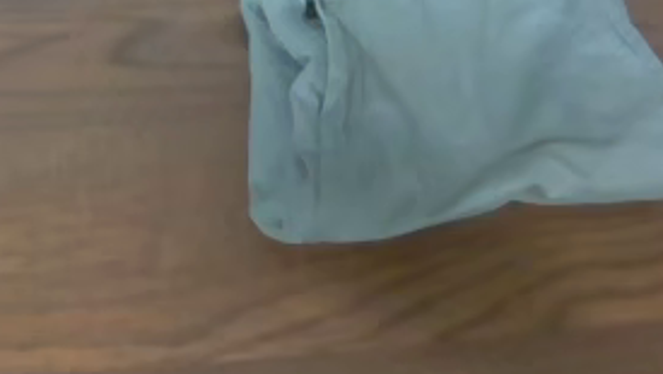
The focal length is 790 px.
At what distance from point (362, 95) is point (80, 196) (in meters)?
0.207

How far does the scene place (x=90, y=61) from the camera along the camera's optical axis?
598 mm

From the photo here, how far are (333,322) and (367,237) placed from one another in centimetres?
5.8

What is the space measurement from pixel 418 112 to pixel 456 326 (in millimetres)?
147

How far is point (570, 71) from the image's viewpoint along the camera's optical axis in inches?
22.46

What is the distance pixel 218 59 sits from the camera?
60.7 centimetres

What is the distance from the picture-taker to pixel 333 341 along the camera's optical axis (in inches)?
19.48

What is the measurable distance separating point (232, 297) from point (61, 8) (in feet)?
0.956

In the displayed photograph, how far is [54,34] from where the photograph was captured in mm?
610

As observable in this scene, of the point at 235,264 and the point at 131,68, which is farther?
the point at 131,68

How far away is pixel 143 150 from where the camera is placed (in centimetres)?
55.9

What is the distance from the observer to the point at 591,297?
20.71 inches

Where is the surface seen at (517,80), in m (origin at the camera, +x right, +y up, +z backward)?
(0.125, 0.072, -0.575)

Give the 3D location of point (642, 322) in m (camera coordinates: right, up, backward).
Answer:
(0.194, -0.087, -0.520)

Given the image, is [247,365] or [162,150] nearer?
[247,365]

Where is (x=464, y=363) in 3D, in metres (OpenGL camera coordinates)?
(0.081, -0.110, -0.495)

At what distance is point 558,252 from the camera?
1.776 feet

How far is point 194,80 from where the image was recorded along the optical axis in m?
0.595

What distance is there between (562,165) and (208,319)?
9.52 inches

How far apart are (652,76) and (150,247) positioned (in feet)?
1.160

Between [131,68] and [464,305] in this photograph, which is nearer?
[464,305]
